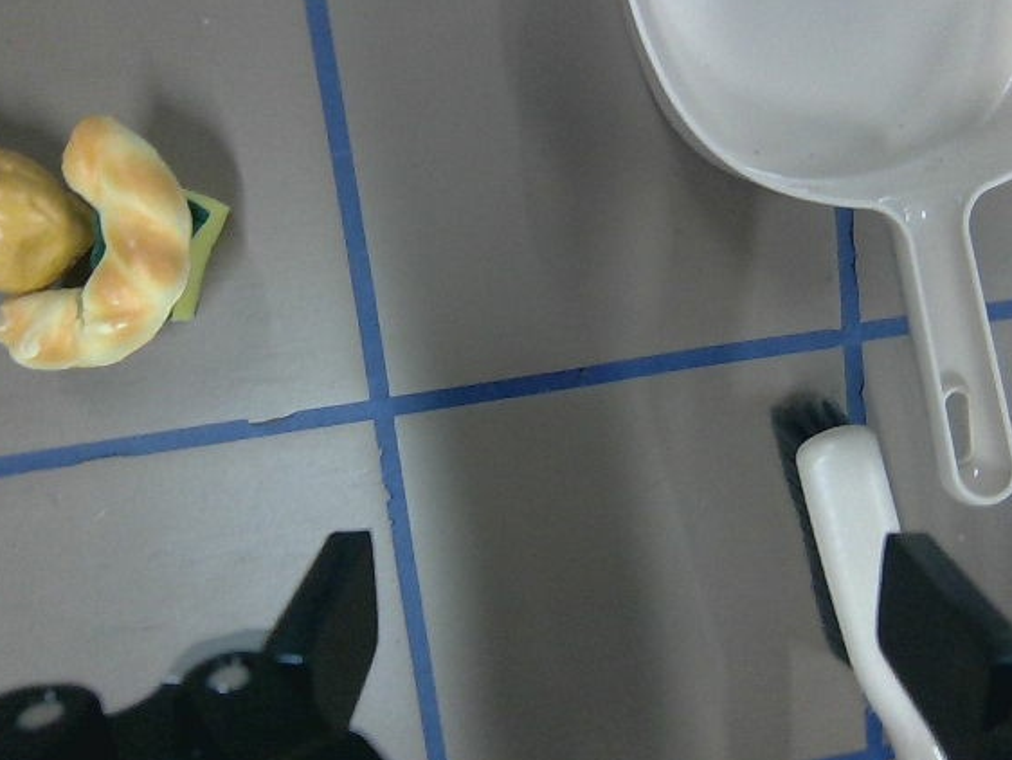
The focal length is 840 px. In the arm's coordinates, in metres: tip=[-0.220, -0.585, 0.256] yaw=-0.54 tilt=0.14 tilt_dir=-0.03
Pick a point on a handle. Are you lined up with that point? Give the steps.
Handle: pixel (976, 458)
Going straight down, the gripper lands at: (535, 360)
Error right in the picture ~ 0.179 m
Error up in the picture ~ -0.035 m
Picture right, in the arm's axes = (cos(yaw), sin(yaw)) = (cos(-0.54), sin(-0.54)) = (0.858, -0.514)
Picture up, in the arm's axes = (-sin(yaw), cos(yaw)) = (0.514, 0.858)
Move = error right * picture right + error up * picture up = 0.179 * (0.858, -0.514) + (-0.035) * (0.514, 0.858) = (0.136, -0.122) m
Target = tip + move = (-0.220, -0.585) + (0.136, -0.122) = (-0.084, -0.707) m
Length of the move = sqrt(0.136**2 + (-0.122)**2) = 0.183 m
Lined up (within 0.02 m)? 0.183 >= 0.02, so no
